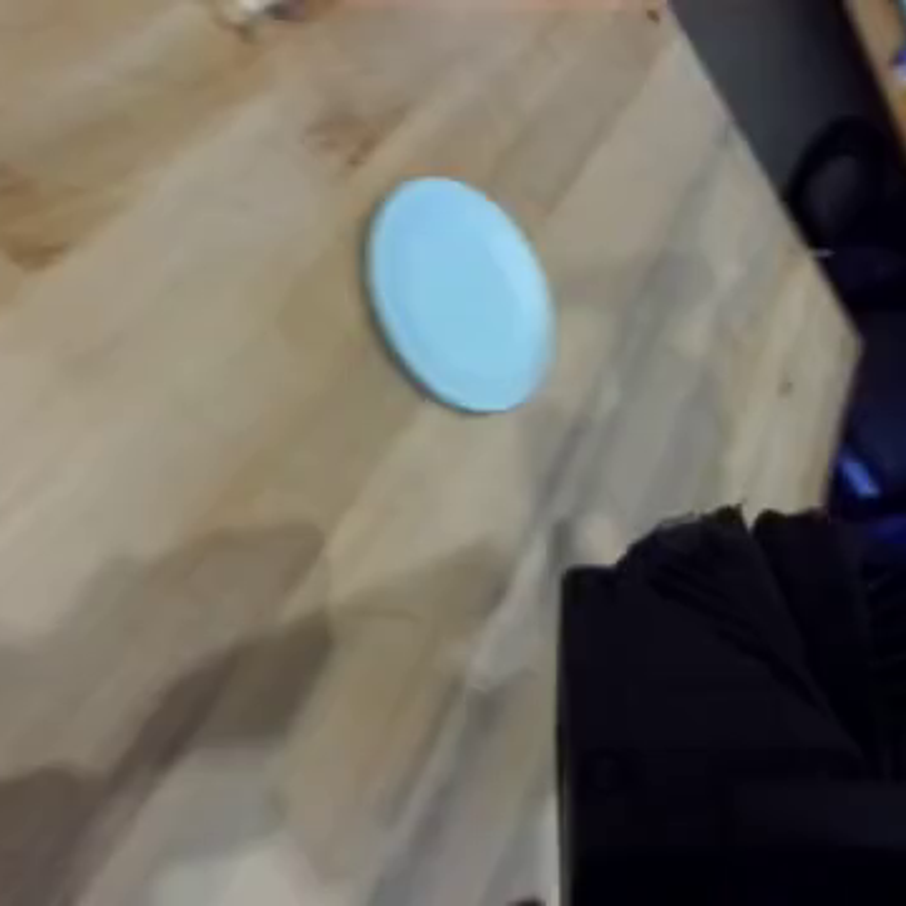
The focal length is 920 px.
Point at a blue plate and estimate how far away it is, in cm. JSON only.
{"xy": [459, 288], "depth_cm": 43.6}
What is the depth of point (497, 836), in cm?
38.7
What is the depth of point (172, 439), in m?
0.319
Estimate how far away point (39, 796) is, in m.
0.264
